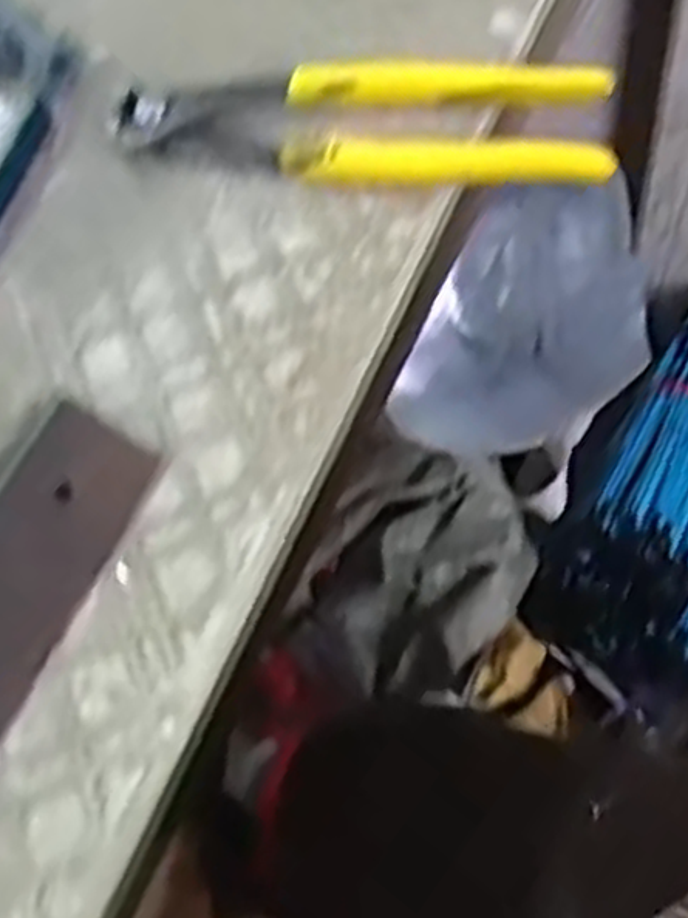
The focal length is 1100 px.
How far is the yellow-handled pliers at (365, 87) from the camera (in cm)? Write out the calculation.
Edge pixels: (123, 96), (610, 96)
Physical span across the line of sight ≈ 16.3 cm
Span in pixels = 610 - 123 = 487 px
Distance = focal length × physical span / span in pixels = 1100 × 16.3 / 487 = 36.8 cm
